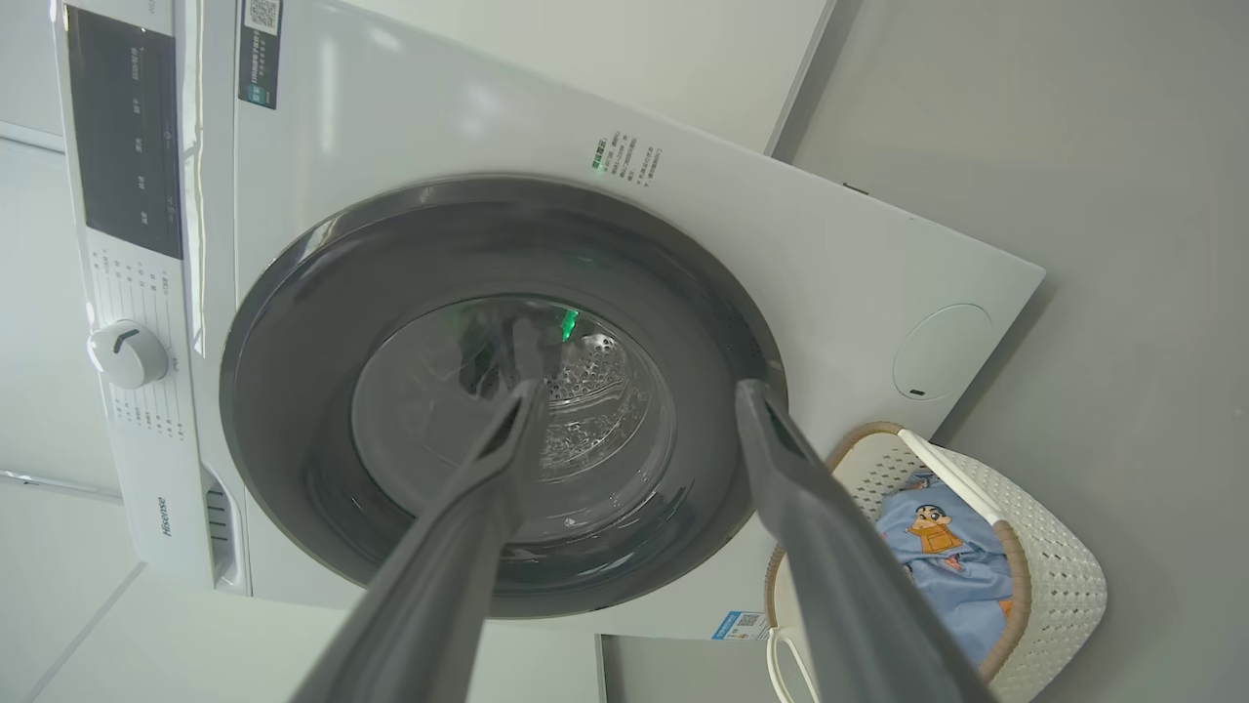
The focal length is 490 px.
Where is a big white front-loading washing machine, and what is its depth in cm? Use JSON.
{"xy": [362, 198], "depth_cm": 32.8}
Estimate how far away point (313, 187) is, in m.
0.323
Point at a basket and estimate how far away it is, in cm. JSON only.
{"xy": [882, 452], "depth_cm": 48.8}
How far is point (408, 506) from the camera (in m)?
0.471
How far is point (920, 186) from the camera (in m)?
0.654
